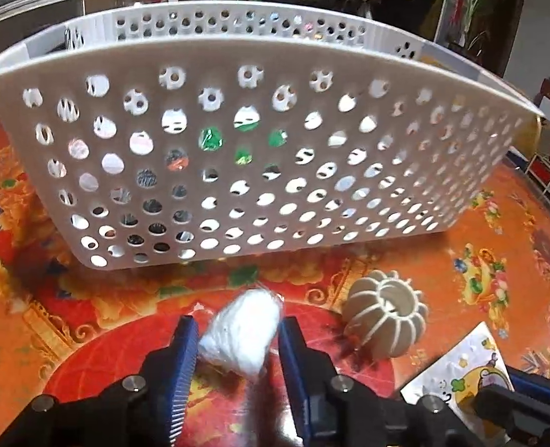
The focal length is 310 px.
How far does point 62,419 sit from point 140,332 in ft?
0.270

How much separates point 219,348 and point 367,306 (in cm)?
6.6

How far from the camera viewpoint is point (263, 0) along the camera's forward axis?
923mm

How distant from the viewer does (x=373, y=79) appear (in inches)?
3.66

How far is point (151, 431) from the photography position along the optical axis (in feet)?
0.193

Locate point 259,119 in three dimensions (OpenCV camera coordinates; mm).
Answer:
(-4, -34, 97)

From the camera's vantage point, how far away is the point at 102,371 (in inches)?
4.56

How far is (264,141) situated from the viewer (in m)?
0.105

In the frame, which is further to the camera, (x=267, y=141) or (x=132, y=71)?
(x=267, y=141)

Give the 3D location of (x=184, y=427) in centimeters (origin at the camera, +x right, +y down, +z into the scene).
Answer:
(-3.6, 8.8, 10.7)

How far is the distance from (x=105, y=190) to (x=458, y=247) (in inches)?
9.52

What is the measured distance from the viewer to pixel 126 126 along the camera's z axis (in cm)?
8.6

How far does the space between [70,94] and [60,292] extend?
0.120 meters

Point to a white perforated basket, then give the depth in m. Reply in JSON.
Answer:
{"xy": [245, 54], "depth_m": 0.078}

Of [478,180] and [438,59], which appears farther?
[438,59]

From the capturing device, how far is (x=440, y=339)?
6.13 inches

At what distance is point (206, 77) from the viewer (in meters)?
0.081

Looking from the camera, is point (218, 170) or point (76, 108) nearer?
point (76, 108)
